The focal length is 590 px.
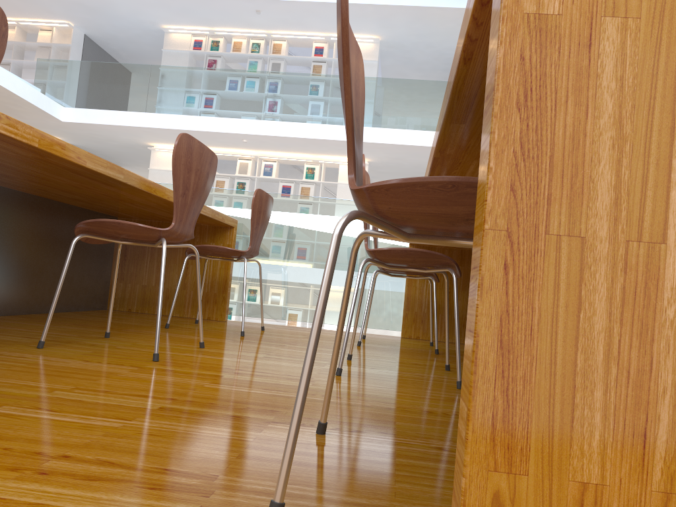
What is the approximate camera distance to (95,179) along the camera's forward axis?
2.04 metres

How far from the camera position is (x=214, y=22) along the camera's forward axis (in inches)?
374

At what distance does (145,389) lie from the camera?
1.29 meters

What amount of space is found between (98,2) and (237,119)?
3.13 m

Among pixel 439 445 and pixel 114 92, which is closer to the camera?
pixel 439 445

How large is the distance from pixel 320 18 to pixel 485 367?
942 cm

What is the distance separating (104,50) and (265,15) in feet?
13.0

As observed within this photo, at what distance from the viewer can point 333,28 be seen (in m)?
9.33

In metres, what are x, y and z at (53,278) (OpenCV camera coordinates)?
(-1.42, 0.13, 2.92)

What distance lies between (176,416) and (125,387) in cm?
28

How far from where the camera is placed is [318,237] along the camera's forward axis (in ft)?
11.7

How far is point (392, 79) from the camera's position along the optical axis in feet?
27.6

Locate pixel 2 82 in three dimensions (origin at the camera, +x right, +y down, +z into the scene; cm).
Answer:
(-433, -220, 756)

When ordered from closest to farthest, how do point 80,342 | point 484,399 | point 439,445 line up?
point 484,399
point 439,445
point 80,342

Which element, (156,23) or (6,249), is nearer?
(6,249)

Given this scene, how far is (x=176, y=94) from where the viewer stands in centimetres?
872

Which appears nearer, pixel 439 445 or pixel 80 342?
pixel 439 445

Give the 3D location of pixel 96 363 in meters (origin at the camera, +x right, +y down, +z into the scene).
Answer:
(-0.65, 0.30, 1.57)

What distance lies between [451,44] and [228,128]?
391cm

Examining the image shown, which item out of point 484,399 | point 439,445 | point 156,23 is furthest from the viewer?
point 156,23

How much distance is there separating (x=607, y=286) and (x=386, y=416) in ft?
3.12

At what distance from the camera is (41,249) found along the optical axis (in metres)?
2.80

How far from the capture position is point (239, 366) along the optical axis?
69.1 inches
